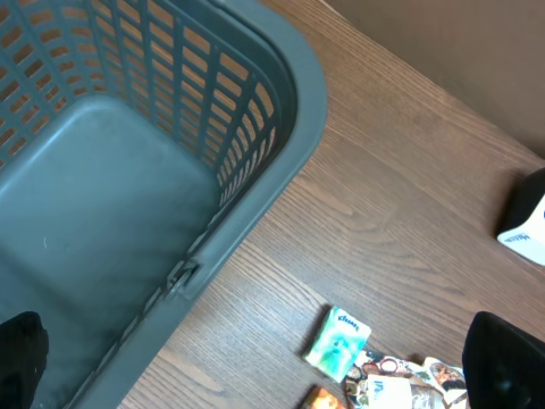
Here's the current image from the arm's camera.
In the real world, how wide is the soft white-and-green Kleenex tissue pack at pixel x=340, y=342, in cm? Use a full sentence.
A grasp on the soft white-and-green Kleenex tissue pack at pixel x=340, y=342 requires a jaw opening of about 5.2cm.
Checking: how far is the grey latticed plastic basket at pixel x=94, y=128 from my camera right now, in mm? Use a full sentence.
The grey latticed plastic basket at pixel x=94, y=128 appears at a camera distance of 465mm.
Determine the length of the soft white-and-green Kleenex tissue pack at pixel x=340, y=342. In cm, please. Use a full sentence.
Judging from the image, the soft white-and-green Kleenex tissue pack at pixel x=340, y=342 is about 7.4cm long.
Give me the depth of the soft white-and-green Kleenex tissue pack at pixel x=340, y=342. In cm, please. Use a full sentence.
The soft white-and-green Kleenex tissue pack at pixel x=340, y=342 lies at roughly 44.5cm from the camera.
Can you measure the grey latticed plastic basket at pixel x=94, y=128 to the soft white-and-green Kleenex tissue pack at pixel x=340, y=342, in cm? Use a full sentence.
The Euclidean distance from the grey latticed plastic basket at pixel x=94, y=128 to the soft white-and-green Kleenex tissue pack at pixel x=340, y=342 measures 40.2cm.
